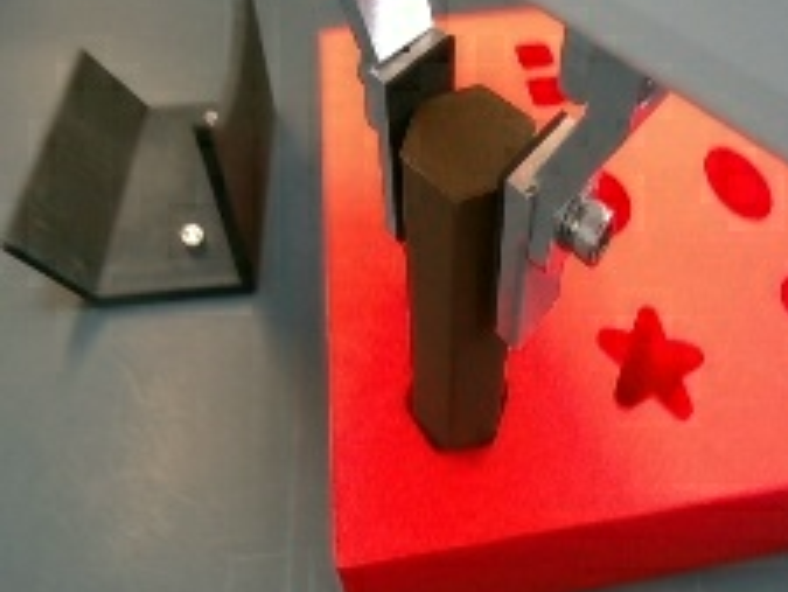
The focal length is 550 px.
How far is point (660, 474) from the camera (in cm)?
17.4
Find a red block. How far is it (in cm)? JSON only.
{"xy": [723, 387], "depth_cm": 19.0}
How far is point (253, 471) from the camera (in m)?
0.23
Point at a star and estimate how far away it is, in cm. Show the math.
Pixel: (660, 366)
Edges: (608, 352), (694, 370)
Apparent size = √((694 − 608)² + (370 − 352)²) = 88 px
Physical size ≈ 3.0 cm
Depth = focal length × physical size ÷ apparent size = 550 × 3.0 ÷ 88 = 18.8 cm
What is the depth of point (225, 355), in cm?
25.4
